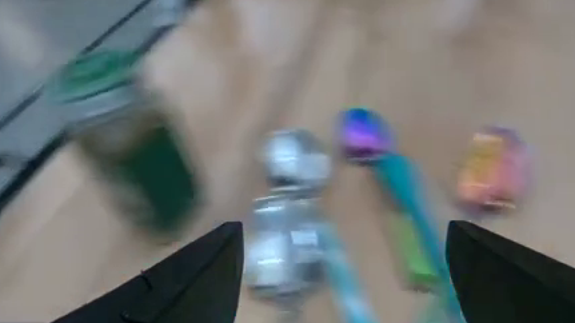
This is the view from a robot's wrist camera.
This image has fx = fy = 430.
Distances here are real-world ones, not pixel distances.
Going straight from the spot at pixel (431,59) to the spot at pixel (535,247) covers 19.2 centimetres.
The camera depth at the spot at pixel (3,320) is 24.3 centimetres.
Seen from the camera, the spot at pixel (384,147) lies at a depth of 28.3 centimetres.
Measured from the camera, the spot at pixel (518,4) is 39.5 centimetres away.
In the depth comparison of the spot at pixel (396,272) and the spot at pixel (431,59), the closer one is the spot at pixel (396,272).
